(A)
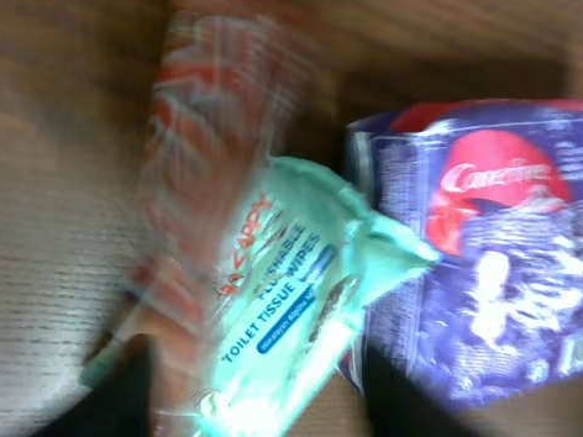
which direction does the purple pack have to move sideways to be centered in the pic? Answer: left
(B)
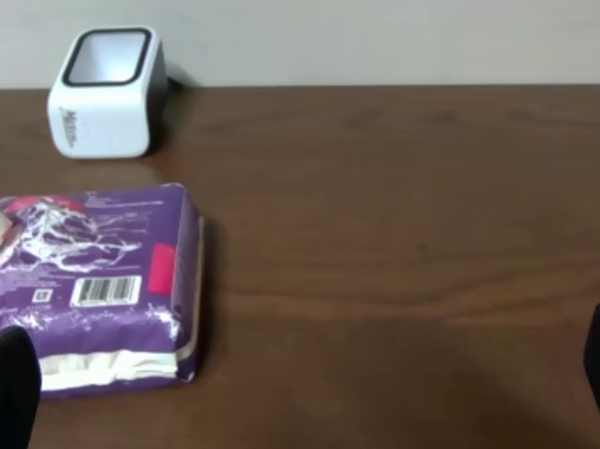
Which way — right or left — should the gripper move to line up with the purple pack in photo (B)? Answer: left
